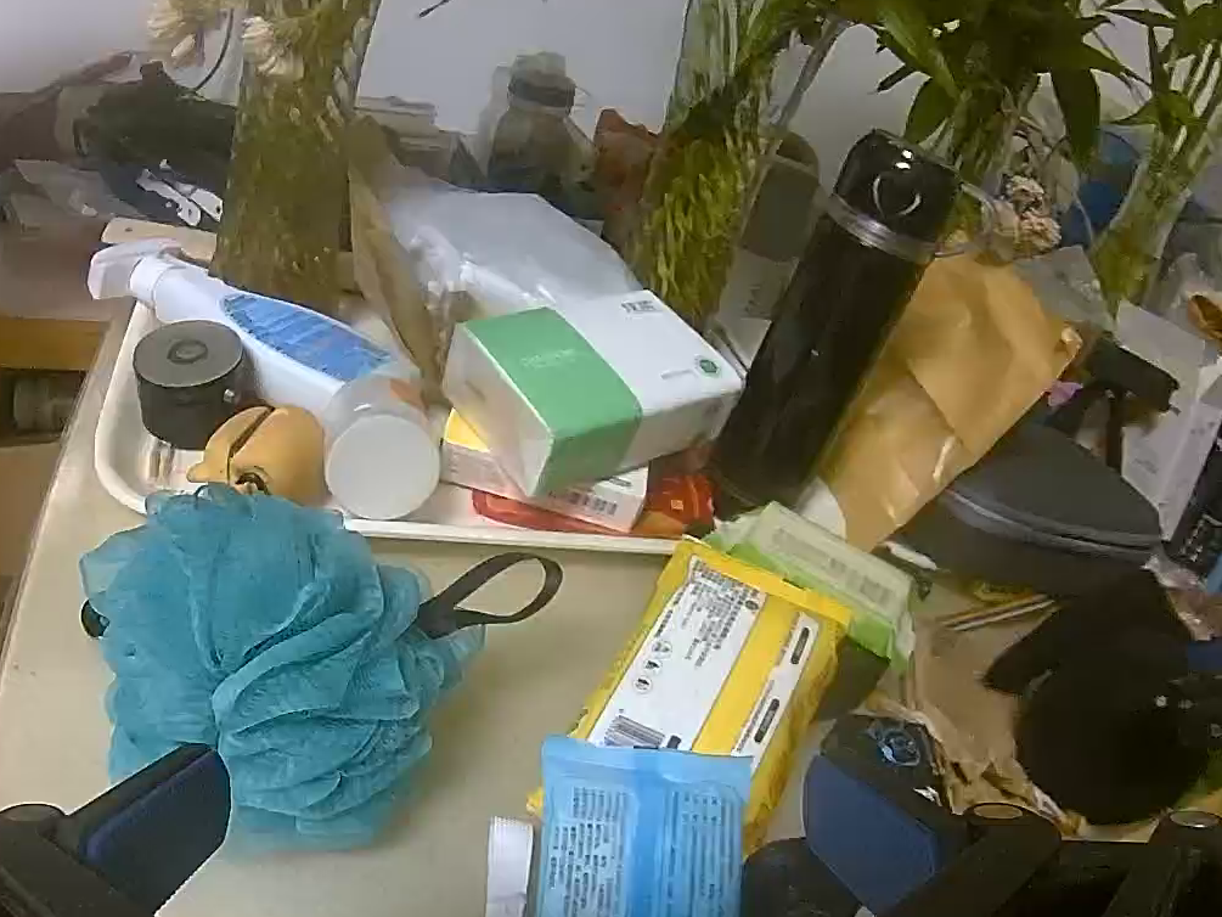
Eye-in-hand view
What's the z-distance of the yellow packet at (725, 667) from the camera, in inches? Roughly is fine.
About 14 inches from the camera.

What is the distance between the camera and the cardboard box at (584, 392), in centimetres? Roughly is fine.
That's 43 centimetres.

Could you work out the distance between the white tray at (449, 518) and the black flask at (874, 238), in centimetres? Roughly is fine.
Estimated: 26 centimetres.

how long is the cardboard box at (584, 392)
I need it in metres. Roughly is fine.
Roughly 0.14 metres.

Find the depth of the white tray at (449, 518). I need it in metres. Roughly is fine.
Estimated at 0.46 metres.

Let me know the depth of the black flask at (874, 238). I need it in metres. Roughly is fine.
It's roughly 0.41 metres from the lens.

